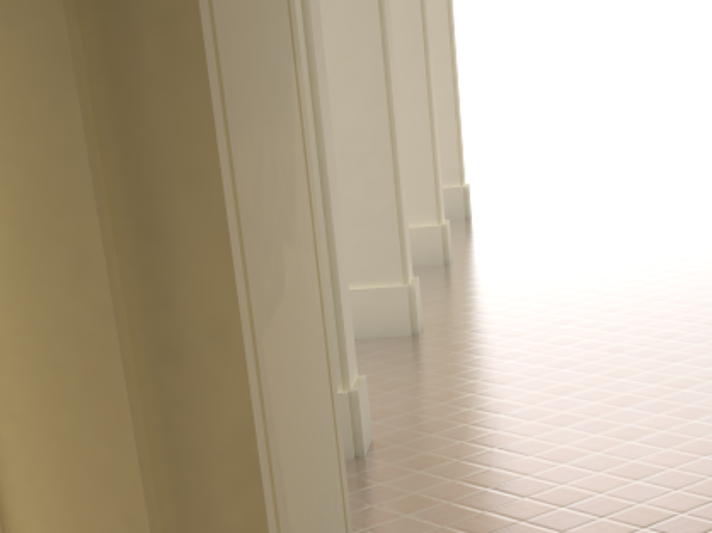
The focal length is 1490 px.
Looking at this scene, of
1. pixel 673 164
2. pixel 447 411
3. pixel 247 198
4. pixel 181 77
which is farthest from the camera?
pixel 673 164

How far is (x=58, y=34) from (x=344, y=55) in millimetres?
9157

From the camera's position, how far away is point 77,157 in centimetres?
390

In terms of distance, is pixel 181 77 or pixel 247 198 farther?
pixel 247 198

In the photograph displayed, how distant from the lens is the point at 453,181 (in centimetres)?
2066

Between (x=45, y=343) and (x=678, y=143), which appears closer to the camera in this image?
(x=45, y=343)

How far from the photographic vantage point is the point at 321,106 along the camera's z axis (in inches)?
362

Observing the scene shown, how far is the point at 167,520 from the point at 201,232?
79cm

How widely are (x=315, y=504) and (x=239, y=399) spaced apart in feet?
2.97

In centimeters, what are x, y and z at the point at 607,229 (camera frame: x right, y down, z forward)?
(305, -46, 1867)

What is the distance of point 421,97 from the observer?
16.7 meters

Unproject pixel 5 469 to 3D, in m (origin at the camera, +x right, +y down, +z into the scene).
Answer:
(-0.93, 0.53, 4.06)

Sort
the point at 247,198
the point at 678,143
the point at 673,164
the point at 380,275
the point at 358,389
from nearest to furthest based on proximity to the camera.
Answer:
the point at 247,198 < the point at 358,389 < the point at 380,275 < the point at 673,164 < the point at 678,143

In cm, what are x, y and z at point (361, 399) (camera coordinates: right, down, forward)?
(3, 82, 952)

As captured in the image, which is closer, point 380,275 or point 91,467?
point 91,467

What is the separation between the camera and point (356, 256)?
43.2 feet

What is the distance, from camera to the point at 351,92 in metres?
13.0

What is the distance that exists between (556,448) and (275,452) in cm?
518

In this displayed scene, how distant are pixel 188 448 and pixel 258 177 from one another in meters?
0.81

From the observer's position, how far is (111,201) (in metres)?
4.01

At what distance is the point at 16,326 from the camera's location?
157 inches

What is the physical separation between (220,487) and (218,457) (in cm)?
9

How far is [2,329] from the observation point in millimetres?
3998
